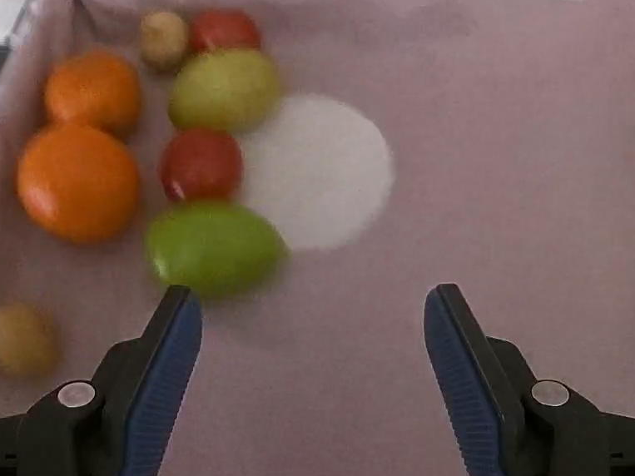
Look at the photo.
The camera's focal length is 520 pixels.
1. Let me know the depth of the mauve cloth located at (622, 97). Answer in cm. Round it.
Somewhere near 19 centimeters.
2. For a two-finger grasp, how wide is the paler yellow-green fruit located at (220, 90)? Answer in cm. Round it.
The paler yellow-green fruit located at (220, 90): about 4 centimeters.
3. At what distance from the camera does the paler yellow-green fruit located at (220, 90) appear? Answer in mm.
Roughly 182 millimeters from the viewpoint.
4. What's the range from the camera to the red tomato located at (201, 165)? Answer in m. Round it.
Depth: 0.17 meters.
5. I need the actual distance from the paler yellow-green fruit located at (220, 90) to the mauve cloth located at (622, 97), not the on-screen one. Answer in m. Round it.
My estimate is 0.17 meters.
